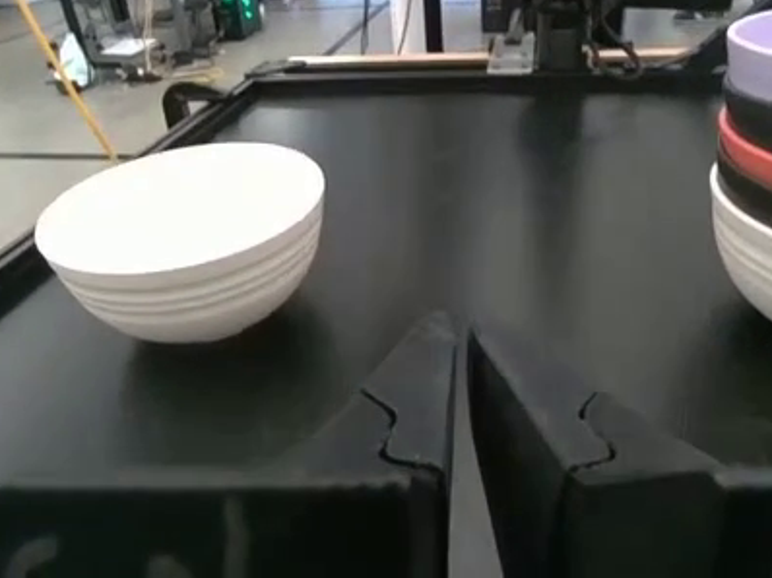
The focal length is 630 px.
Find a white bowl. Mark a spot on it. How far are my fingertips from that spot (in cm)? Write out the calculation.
Where the fingertips would meet: pixel (460, 344), depth ≈ 11.0 cm
White bowl: pixel (187, 239), depth ≈ 40.0 cm
Ahead = object depth − fingertip depth = 40.0 − 11.0 = 29.0 cm
Right of the fingertips ≈ -14.7 cm
Down from the fingertips ≈ -1.6 cm
Distance = √(ahead² + right² + down²) = √(29.0² + (-14.7)² + (-1.6)²) = 32.6 cm
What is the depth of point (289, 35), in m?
4.91
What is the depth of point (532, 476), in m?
0.07
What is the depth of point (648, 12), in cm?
102.2
